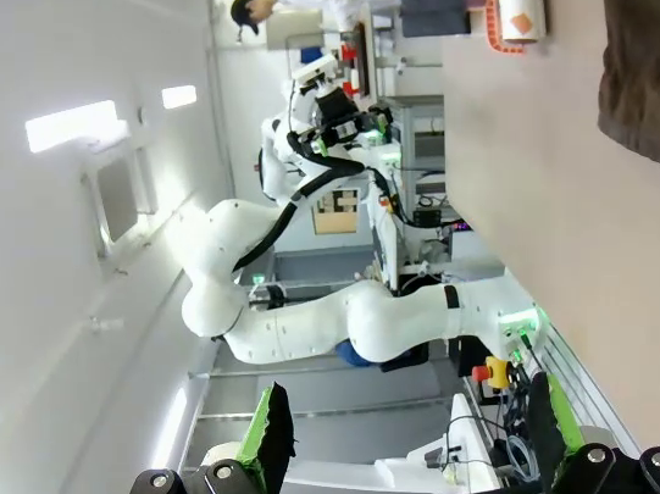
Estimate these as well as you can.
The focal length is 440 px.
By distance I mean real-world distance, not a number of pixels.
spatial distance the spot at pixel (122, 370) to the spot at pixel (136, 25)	8.9 ft
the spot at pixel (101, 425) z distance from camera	7.1 ft
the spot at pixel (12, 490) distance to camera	4.4 ft
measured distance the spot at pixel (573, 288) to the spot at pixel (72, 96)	8.9 ft
